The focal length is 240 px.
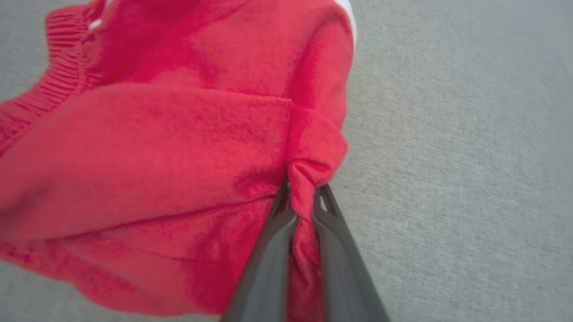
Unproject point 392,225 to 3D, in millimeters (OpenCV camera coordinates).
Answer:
(57, 35, 124)

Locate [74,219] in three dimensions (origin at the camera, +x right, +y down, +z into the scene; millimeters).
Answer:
(-90, 25, 102)

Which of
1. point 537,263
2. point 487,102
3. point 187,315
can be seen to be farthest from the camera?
point 487,102

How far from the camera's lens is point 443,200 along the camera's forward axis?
13.4 cm

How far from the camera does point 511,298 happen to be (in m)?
0.118

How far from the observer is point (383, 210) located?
12.7 cm

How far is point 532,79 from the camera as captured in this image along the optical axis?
0.195 meters

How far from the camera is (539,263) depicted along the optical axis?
0.127 meters

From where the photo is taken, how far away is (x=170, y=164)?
0.338 feet

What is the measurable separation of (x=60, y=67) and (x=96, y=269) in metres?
0.104

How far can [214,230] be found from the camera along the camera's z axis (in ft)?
0.360

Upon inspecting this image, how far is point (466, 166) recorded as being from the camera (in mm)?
145

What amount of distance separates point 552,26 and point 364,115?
0.315 meters

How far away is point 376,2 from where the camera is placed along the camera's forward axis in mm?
199

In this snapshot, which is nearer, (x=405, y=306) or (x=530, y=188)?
(x=405, y=306)

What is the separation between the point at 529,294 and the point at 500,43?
0.215m

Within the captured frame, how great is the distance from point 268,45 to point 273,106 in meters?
0.033

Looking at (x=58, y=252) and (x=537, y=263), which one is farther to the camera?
(x=537, y=263)

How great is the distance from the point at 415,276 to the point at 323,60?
11.7cm

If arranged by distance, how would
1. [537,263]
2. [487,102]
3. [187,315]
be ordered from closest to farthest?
1. [187,315]
2. [537,263]
3. [487,102]

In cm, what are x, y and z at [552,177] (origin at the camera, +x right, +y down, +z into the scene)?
(18.7, 1.2, 15.3)

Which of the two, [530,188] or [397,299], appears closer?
[397,299]

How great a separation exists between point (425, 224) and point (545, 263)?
8.1 cm
